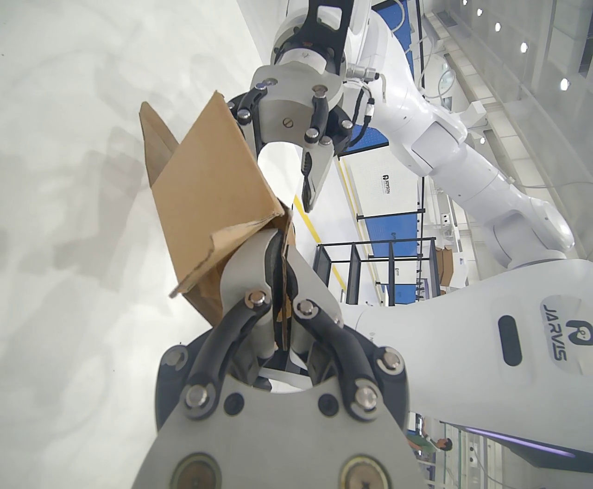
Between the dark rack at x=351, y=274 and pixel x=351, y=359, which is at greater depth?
The dark rack at x=351, y=274 is deeper.
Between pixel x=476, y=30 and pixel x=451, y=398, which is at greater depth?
Pixel x=476, y=30 is deeper.
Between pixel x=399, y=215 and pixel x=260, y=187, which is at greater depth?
Pixel x=399, y=215 is deeper.
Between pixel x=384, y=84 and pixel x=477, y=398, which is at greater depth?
Pixel x=477, y=398 is deeper.
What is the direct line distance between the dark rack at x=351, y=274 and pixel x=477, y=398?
Best guess: 1.756 meters.
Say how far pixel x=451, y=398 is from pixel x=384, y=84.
About 0.444 meters.
